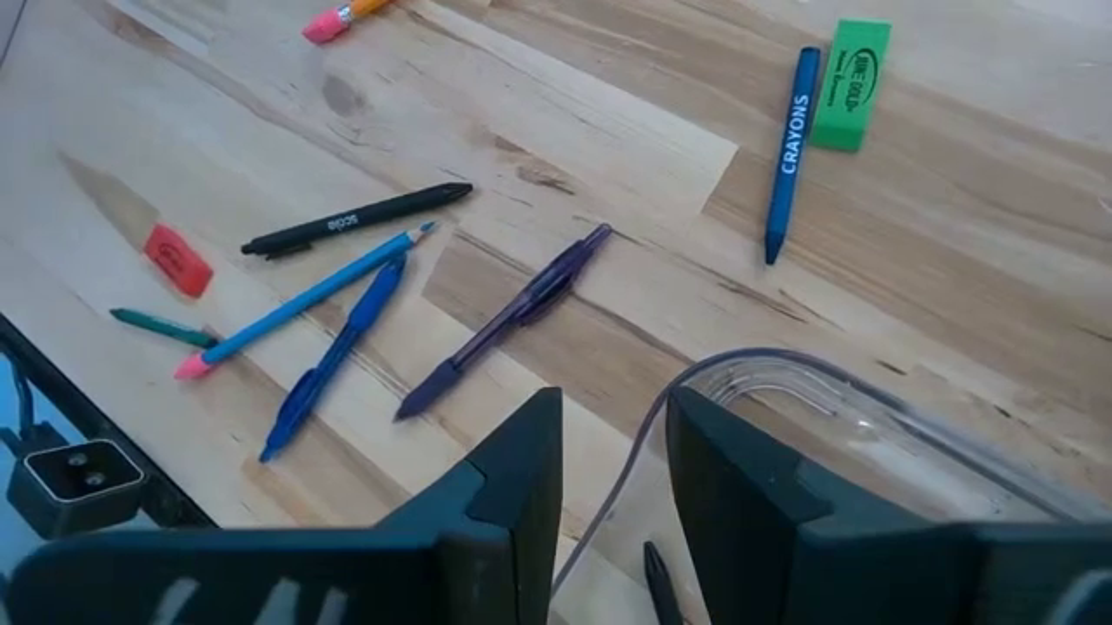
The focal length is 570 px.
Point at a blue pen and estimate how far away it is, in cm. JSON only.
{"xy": [796, 124], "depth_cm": 22.8}
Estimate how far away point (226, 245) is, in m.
0.331
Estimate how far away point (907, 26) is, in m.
0.221
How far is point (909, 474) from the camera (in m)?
0.216
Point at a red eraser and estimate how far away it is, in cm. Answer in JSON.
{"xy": [167, 250], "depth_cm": 34.5}
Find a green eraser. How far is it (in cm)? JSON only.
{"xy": [855, 59], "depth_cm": 22.0}
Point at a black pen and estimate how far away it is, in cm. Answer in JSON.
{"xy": [287, 242], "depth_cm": 30.9}
